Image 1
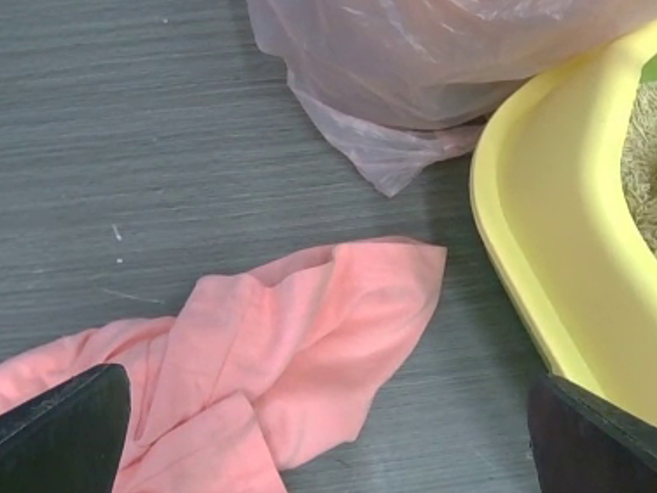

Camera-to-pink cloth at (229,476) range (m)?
0.346 m
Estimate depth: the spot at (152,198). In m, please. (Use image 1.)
0.421 m
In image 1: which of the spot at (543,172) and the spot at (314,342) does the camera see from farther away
The spot at (314,342)
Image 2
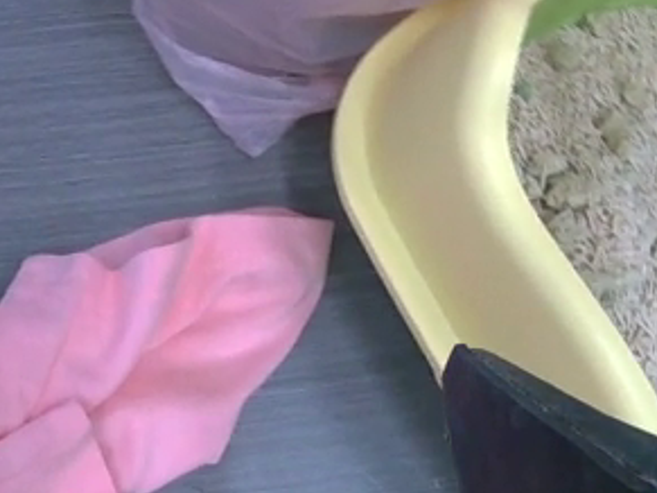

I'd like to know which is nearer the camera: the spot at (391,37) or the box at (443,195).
The box at (443,195)
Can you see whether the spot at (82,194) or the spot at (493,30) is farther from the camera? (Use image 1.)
The spot at (82,194)
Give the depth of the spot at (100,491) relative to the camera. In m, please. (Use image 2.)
0.360 m
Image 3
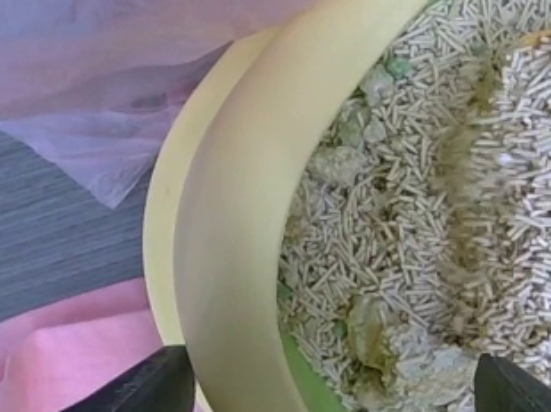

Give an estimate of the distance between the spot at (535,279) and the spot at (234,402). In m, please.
0.120 m
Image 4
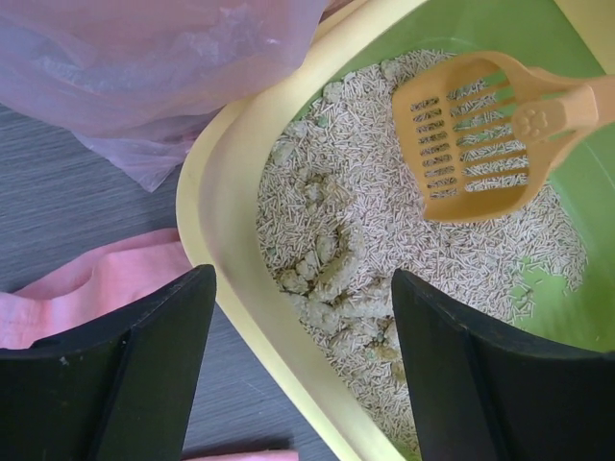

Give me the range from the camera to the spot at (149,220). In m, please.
0.279 m
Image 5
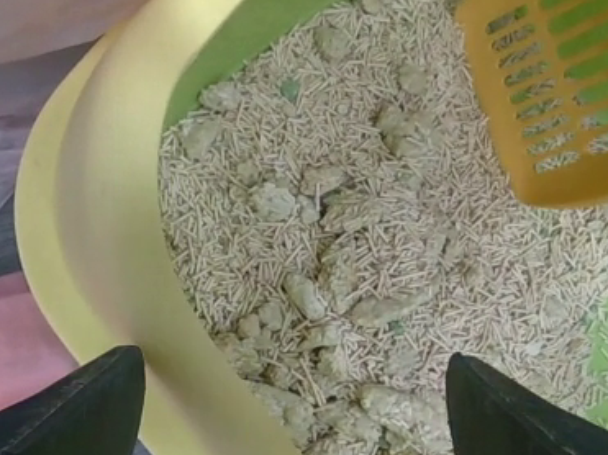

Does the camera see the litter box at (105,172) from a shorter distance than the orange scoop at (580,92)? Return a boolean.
True
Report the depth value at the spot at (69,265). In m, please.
0.197 m
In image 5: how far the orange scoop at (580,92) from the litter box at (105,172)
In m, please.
0.202 m
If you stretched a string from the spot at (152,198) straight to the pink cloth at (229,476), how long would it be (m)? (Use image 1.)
0.175 m
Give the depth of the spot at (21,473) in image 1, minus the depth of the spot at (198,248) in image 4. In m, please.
-0.108 m
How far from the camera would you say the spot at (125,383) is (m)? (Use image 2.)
0.377 m
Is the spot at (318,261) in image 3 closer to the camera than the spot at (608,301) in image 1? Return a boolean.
True
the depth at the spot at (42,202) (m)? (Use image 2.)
0.414 m
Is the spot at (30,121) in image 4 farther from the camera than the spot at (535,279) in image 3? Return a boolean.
True
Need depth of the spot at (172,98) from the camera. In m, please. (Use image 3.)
0.244 m
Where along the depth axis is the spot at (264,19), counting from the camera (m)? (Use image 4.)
0.110 m
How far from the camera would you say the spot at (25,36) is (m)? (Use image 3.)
0.119 m
